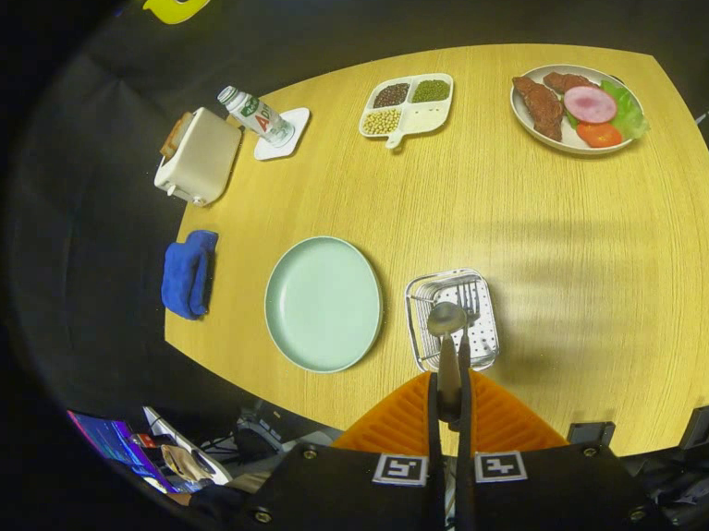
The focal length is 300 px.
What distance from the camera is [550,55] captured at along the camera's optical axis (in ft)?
1.076

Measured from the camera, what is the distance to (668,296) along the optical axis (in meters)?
0.195

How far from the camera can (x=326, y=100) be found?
22.83 inches

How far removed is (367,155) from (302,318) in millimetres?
308

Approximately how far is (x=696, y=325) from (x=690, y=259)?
0.305 ft

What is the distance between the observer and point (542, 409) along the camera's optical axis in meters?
0.253

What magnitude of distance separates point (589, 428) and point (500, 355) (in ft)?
0.497

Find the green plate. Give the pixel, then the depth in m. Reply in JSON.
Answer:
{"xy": [323, 304], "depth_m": 0.434}

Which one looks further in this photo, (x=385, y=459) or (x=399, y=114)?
(x=399, y=114)

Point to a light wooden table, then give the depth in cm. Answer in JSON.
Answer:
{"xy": [547, 235], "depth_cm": 29.2}

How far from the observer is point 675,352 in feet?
0.578

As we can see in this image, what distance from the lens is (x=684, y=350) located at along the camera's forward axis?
0.169m

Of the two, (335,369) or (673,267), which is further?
(335,369)

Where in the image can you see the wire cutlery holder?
(482, 340)

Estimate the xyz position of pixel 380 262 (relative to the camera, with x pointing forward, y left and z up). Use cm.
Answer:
(40.5, -3.4, 0.4)

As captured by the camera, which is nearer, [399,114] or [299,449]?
[299,449]

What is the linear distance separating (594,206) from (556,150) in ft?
0.340

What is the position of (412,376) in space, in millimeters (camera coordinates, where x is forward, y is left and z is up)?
(348, -64, -158)

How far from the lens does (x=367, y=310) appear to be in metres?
0.391

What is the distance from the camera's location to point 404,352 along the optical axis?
36.0 centimetres
